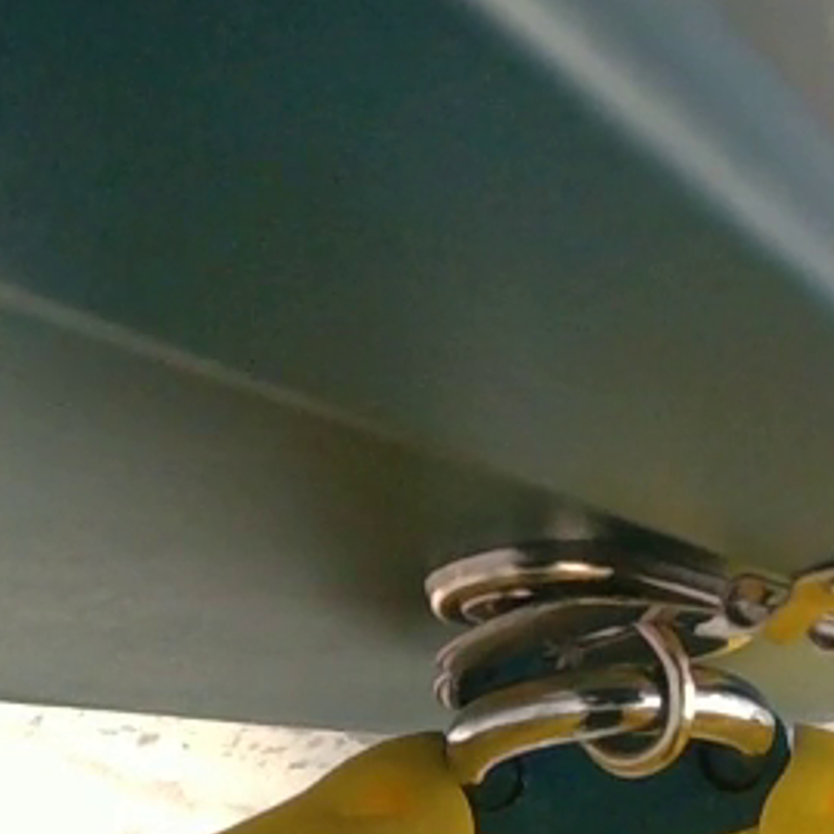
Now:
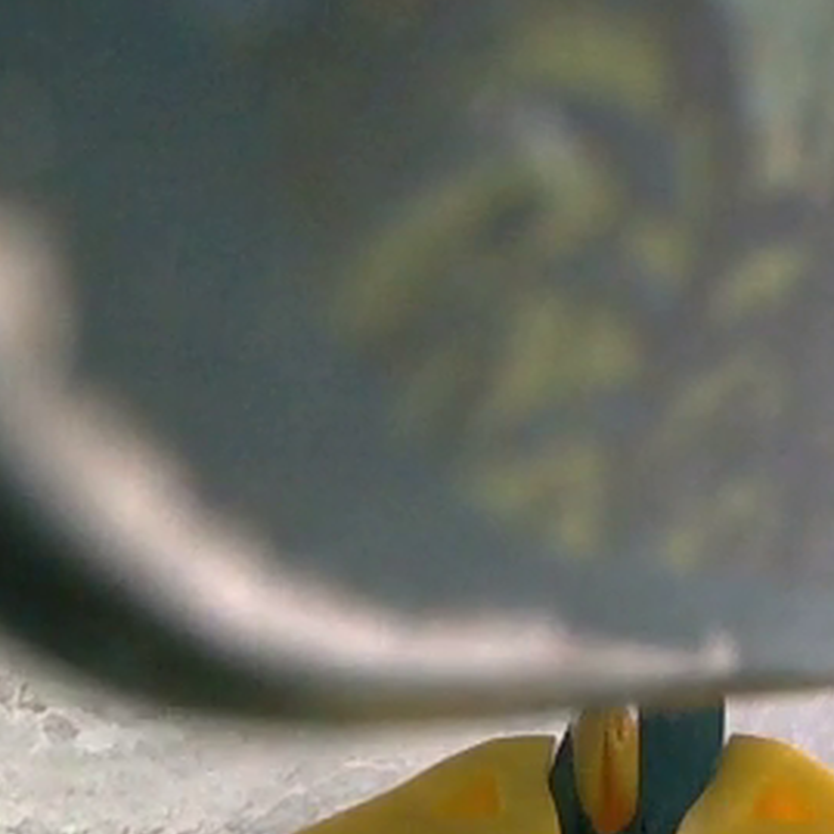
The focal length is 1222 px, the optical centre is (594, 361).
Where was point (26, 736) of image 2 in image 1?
out of view
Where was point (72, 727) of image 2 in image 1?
out of view
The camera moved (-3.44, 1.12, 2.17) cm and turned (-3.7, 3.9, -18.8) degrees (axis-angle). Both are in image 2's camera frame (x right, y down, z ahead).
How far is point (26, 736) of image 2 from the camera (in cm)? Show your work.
In image 1: out of view, so can't triangulate
Estimated depth ≈ 13.0 cm
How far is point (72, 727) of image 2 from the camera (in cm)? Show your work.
In image 1: out of view, so can't triangulate
Estimated depth ≈ 13.5 cm
